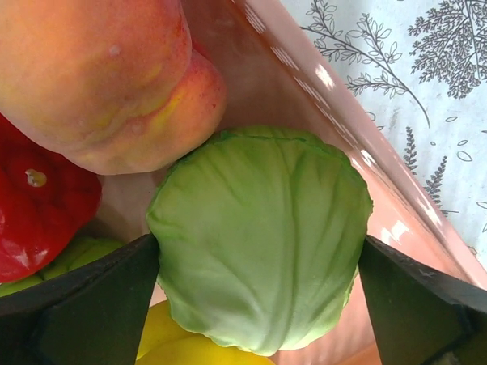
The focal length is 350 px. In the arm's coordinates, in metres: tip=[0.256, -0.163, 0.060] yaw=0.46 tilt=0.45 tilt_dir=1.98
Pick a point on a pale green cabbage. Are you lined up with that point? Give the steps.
Pale green cabbage: at (262, 205)
Where the gripper would land: (257, 241)
Offset right in the picture ≈ 0.002 m
Offset up in the picture ≈ 0.027 m
Picture right, in the arm's axes = (cos(yaw), sin(yaw)) = (cos(0.46), sin(0.46)) = (0.896, 0.444)
Picture up, in the arm's axes = (-sin(yaw), cos(yaw)) = (-0.444, 0.896)
Move = offset right × picture right + offset up × picture up = 0.002 × (0.896, 0.444) + 0.027 × (-0.444, 0.896) = (-0.010, 0.025) m
Target = tip + move = (0.256, -0.163) + (-0.010, 0.025) = (0.246, -0.138) m
Distance to move = √((-0.010)² + 0.025²) = 0.027 m
Lined up (within 0.02 m)? 0.027 ≥ 0.02, so no
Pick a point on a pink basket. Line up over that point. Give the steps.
Pink basket: at (288, 92)
Where the gripper would land: (257, 241)
Offset right in the picture ≈ 0.016 m
Offset up in the picture ≈ 0.056 m
Picture right, in the arm's axes = (cos(yaw), sin(yaw)) = (cos(0.46), sin(0.46)) = (0.896, 0.444)
Picture up, in the arm's axes = (-sin(yaw), cos(yaw)) = (-0.444, 0.896)
Move = offset right × picture right + offset up × picture up = 0.016 × (0.896, 0.444) + 0.056 × (-0.444, 0.896) = (-0.011, 0.057) m
Target = tip + move = (0.256, -0.163) + (-0.011, 0.057) = (0.245, -0.106) m
Distance to move = √((-0.011)² + 0.057²) = 0.058 m
Lined up already (within 0.02 m)? 0.058 ≥ 0.02, so no
